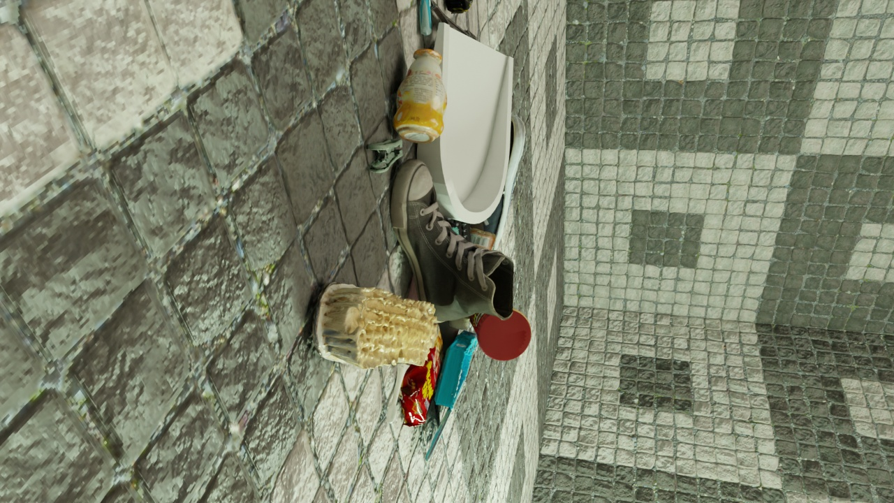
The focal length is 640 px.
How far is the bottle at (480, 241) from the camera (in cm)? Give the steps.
Opposite edges: (475, 227), (470, 327)
Real size across the view ≈ 16.5 cm
Size in the image = √((475 − 470)² + (327 − 227)²) = 100 px
Depth = focal length × real size ÷ size in the image = 640 × 16.5 ÷ 100 = 105.6 cm
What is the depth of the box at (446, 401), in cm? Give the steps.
Opposite edges: (471, 332), (425, 459)
Real size across the view ≈ 22.2 cm
Size in the image = √((471 − 425)² + (459 − 332)²) = 135 px
Depth = focal length × real size ÷ size in the image = 640 × 22.2 ÷ 135 = 105.2 cm
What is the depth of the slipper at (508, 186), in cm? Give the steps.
Opposite edges: (521, 120), (493, 243)
Real size across the view ≈ 23.2 cm
Size in the image = √((521 − 493)² + (243 − 120)²) = 126 px
Depth = focal length × real size ÷ size in the image = 640 × 23.2 ÷ 126 = 117.8 cm
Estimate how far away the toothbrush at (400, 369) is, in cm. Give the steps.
Opposite edges: (414, 279), (392, 423)
Real size across the view ≈ 19.4 cm
Size in the image = √((414 − 392)² + (423 − 279)²) = 146 px
Depth = focal length × real size ÷ size in the image = 640 × 19.4 ÷ 146 = 85.0 cm
